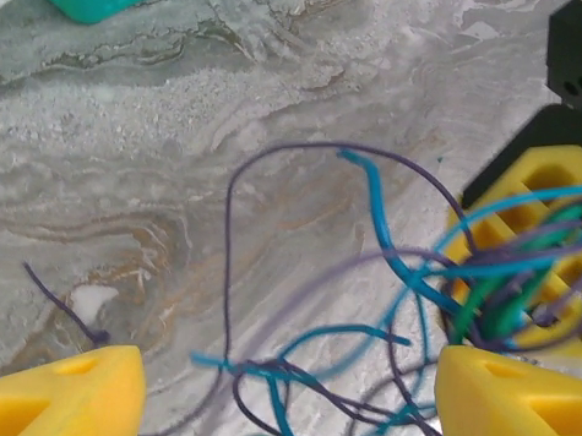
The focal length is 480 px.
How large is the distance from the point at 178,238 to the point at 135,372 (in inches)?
6.76

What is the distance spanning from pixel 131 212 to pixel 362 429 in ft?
0.532

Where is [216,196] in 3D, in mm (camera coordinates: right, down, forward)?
(-43, -12, 274)

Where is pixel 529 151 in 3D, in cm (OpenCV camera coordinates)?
(6.5, -1.8, 13.0)

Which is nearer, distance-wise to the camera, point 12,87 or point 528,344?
point 528,344

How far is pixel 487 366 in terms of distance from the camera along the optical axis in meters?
0.082

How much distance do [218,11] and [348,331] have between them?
0.774 ft

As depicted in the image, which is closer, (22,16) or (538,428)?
(538,428)

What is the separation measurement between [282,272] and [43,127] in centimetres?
15.8

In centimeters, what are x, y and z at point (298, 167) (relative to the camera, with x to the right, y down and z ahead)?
(0.4, -3.1, 29.6)

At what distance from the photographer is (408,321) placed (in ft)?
0.886

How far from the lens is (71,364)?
83 mm

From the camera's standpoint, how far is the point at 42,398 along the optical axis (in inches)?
2.84

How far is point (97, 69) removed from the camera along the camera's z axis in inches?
11.47

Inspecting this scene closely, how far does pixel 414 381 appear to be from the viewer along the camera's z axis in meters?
0.257

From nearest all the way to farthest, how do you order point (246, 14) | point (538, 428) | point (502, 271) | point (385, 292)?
point (538, 428)
point (502, 271)
point (385, 292)
point (246, 14)

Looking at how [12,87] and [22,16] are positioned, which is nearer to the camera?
[12,87]

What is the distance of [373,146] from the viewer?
317mm

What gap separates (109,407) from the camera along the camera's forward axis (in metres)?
0.080

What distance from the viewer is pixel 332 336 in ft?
0.842

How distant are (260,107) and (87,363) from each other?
24.6 centimetres

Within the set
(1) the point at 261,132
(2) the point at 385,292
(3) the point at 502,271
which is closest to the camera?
(3) the point at 502,271

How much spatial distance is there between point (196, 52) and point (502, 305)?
26.5cm
